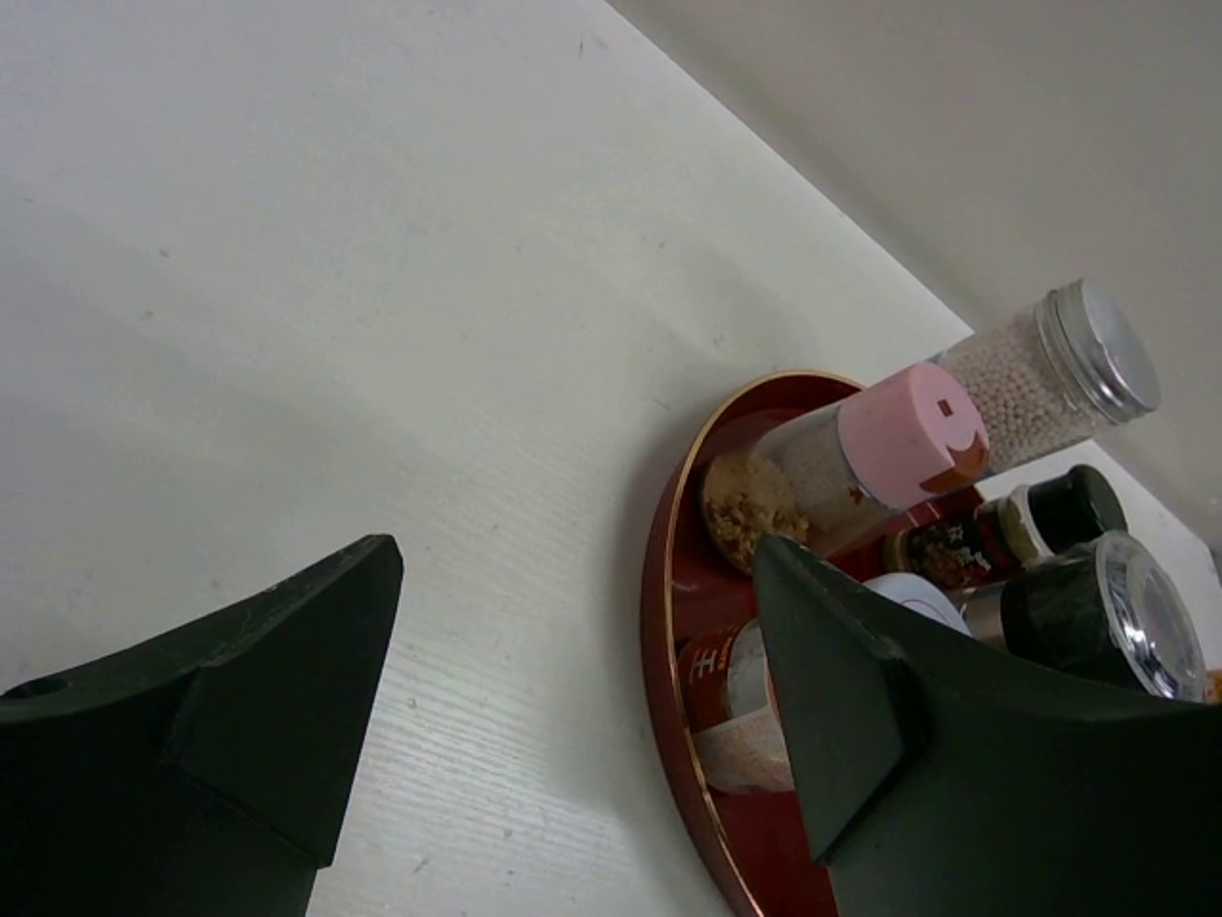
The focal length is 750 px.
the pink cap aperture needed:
2.1 inches
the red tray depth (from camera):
11.0 inches
